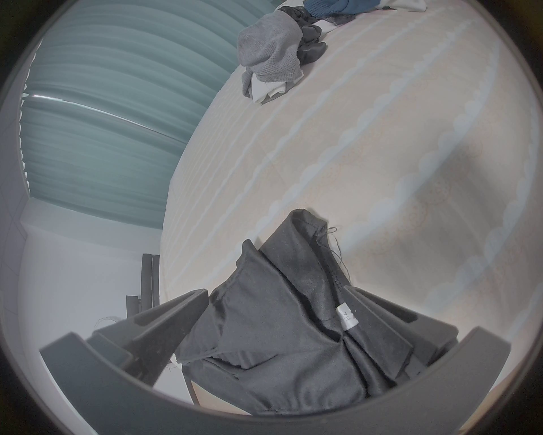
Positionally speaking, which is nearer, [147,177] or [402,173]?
[402,173]

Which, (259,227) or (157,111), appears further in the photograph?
(157,111)

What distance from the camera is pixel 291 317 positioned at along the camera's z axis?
0.378ft

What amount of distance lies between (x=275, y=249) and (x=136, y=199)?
7.663ft

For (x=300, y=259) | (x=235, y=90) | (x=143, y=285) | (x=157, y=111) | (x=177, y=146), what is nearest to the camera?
(x=300, y=259)

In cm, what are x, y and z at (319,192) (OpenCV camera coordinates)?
(4.7, -2.5, 13.9)

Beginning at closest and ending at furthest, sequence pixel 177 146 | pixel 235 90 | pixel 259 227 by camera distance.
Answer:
pixel 259 227 < pixel 235 90 < pixel 177 146

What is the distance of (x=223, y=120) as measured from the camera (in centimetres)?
43.5

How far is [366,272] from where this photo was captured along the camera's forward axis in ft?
0.318

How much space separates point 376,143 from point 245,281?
20.4cm

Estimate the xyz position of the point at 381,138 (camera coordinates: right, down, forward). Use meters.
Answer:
(0.098, -0.071, 0.103)

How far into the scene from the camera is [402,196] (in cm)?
8.7

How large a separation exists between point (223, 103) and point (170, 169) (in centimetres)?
132.0

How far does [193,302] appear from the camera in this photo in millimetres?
70

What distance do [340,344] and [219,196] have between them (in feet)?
0.981

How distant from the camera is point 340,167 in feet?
0.418

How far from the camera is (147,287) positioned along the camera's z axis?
158.7 centimetres

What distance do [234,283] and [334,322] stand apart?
0.137m

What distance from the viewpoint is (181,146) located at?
1.291 meters

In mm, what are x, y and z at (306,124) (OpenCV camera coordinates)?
(46, -121, 167)

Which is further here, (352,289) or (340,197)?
(340,197)

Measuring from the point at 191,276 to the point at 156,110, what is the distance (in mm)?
1481

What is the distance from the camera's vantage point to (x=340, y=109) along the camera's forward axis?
13.6cm
